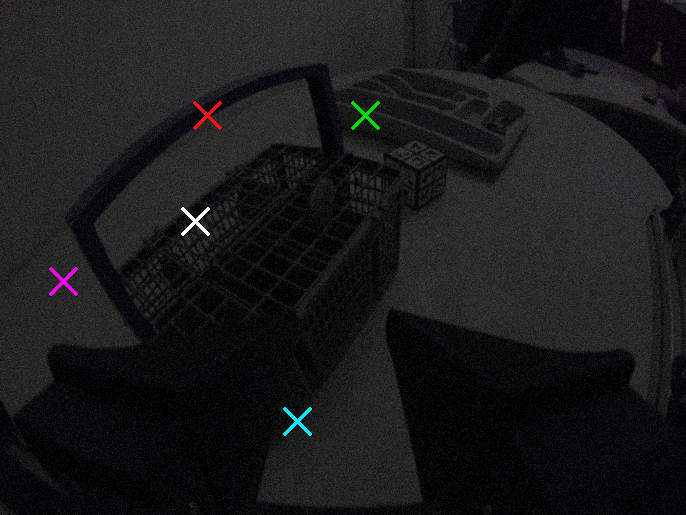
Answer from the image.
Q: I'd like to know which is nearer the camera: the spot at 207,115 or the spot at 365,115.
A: That would be the spot at 207,115.
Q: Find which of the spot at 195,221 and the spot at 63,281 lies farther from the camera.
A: The spot at 63,281, it's more distant.
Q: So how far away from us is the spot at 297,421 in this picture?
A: 9.4 inches.
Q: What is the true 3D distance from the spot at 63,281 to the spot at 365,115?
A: Around 22.5 inches.
